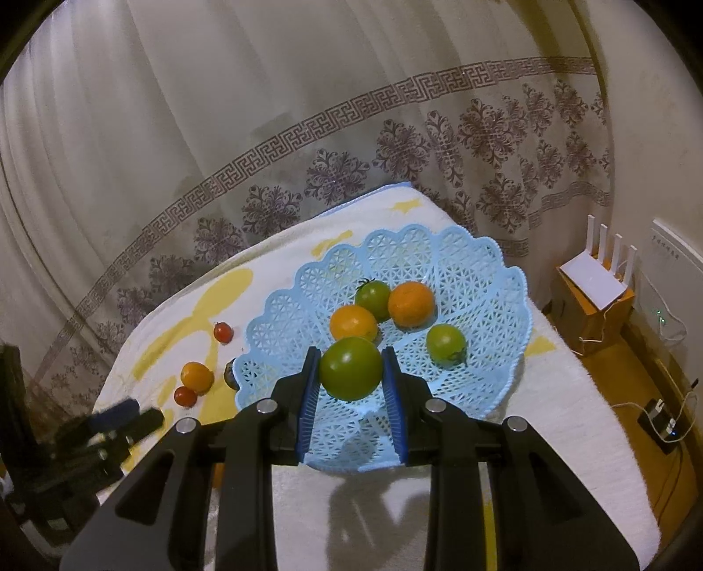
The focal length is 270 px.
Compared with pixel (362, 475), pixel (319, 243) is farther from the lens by 0.256m.
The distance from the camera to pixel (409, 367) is 0.193m.
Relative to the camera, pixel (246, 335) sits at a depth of 0.215m.
